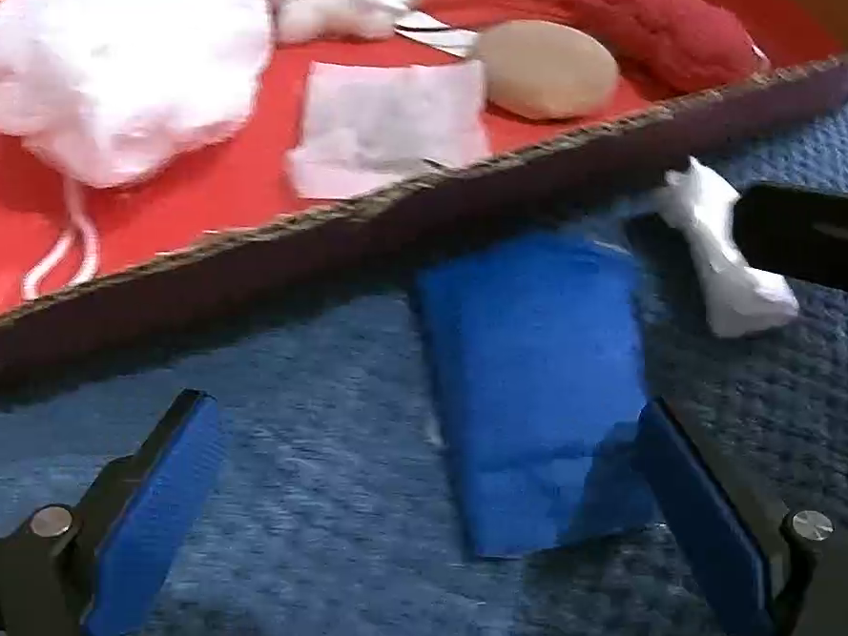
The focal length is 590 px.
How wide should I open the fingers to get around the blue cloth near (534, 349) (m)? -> Roughly 0.047 m
